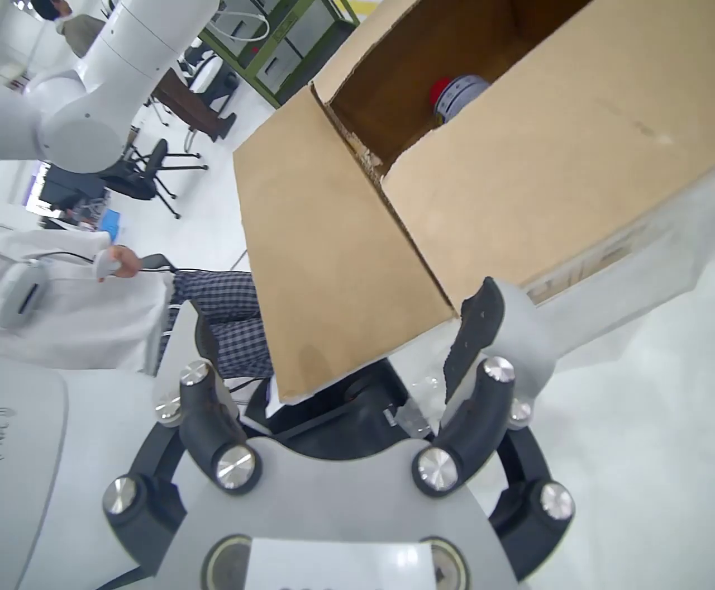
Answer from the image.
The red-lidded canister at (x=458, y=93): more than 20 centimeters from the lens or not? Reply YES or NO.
YES.
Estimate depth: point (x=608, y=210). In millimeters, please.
Approximately 110 millimeters.
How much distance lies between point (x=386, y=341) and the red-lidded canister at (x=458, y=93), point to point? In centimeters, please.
Approximately 31.9 centimeters.
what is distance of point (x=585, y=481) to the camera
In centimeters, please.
Approximately 19.7 centimeters.
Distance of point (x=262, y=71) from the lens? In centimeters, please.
Approximately 162.5 centimeters.
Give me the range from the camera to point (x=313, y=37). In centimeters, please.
Approximately 154.8 centimeters.
